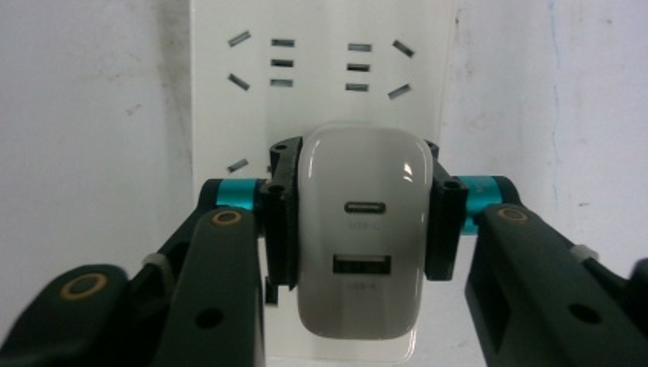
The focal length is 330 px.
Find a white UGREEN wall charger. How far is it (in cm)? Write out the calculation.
Pixel: (366, 162)
Edges: (365, 126), (365, 338)
Size in the image = 338 − 126 = 212 px
Real size ≈ 6.0 cm
Distance from the camera = focal length × real size ÷ size in the image = 330 × 6.0 ÷ 212 = 9.3 cm
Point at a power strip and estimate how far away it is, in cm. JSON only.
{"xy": [303, 64], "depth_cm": 10.8}
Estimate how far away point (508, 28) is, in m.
0.13
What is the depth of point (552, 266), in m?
0.06
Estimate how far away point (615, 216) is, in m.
0.15
